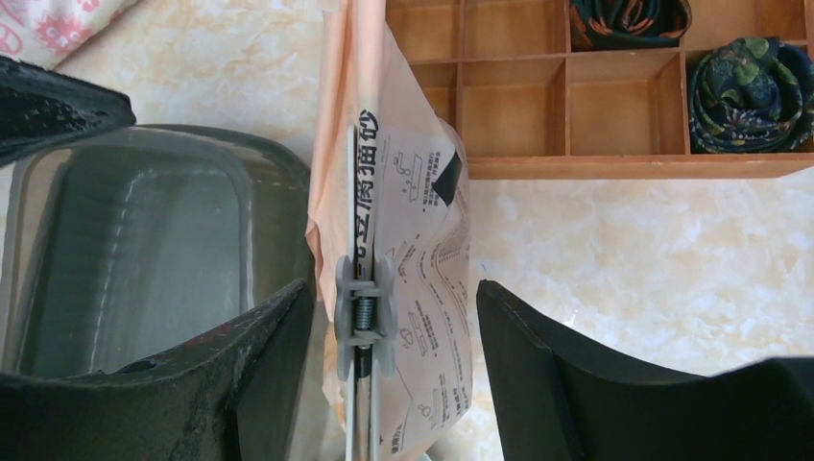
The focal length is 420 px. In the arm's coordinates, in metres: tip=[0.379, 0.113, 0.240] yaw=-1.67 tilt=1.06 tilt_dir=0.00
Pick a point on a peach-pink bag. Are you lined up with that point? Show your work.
Peach-pink bag: pixel (419, 230)
Spot straight below the gripper: (425, 298)
Offset right in the picture ≈ -0.002 m
Offset up in the picture ≈ 0.036 m
Picture right, in the arm's axes = (cos(yaw), sin(yaw)) = (cos(-1.67), sin(-1.67)) = (-0.099, -0.995)
Picture up, in the arm's axes = (-sin(yaw), cos(yaw)) = (0.995, -0.099)
Move = offset right × picture right + offset up × picture up = -0.002 × (-0.099, -0.995) + 0.036 × (0.995, -0.099) = (0.036, -0.002) m
Target = tip + move = (0.379, 0.113) + (0.036, -0.002) = (0.415, 0.111) m
Length of the move = √(0.036² + (-0.002)²) = 0.036 m
Lined up (within 0.02 m)? 0.036 ≥ 0.02, so no
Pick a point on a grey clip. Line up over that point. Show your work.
Grey clip: pixel (354, 288)
Spot straight below the gripper: (425, 298)
Offset right in the picture ≈ -0.017 m
Offset up in the picture ≈ 0.000 m
Picture right, in the arm's axes = (cos(yaw), sin(yaw)) = (cos(-1.67), sin(-1.67)) = (-0.099, -0.995)
Picture up, in the arm's axes = (-sin(yaw), cos(yaw)) = (0.995, -0.099)
Move = offset right × picture right + offset up × picture up = -0.017 × (-0.099, -0.995) + 0.000 × (0.995, -0.099) = (0.002, 0.017) m
Target = tip + move = (0.379, 0.113) + (0.002, 0.017) = (0.381, 0.130) m
Length of the move = √(0.002² + 0.017²) = 0.017 m
Lined up already (within 0.02 m)? 0.017 < 0.02, so yes
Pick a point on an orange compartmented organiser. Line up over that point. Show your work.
Orange compartmented organiser: pixel (527, 95)
Spot straight below the gripper: (425, 298)
Offset right in the picture ≈ 0.079 m
Offset up in the picture ≈ 0.182 m
Picture right, in the arm's axes = (cos(yaw), sin(yaw)) = (cos(-1.67), sin(-1.67)) = (-0.099, -0.995)
Picture up, in the arm's axes = (-sin(yaw), cos(yaw)) = (0.995, -0.099)
Move = offset right × picture right + offset up × picture up = 0.079 × (-0.099, -0.995) + 0.182 × (0.995, -0.099) = (0.173, -0.097) m
Target = tip + move = (0.379, 0.113) + (0.173, -0.097) = (0.552, 0.016) m
Length of the move = √(0.173² + (-0.097)²) = 0.198 m
Lined up already (within 0.02 m)? 0.198 ≥ 0.02, so no
